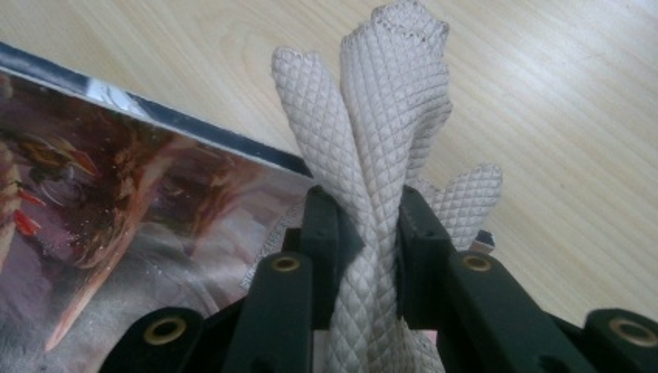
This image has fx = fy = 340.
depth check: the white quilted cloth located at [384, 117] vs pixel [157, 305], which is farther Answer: Pixel [157, 305].
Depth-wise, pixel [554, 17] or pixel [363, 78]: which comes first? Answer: Looks like pixel [363, 78].
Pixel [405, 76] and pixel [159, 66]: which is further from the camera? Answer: I think pixel [159, 66].
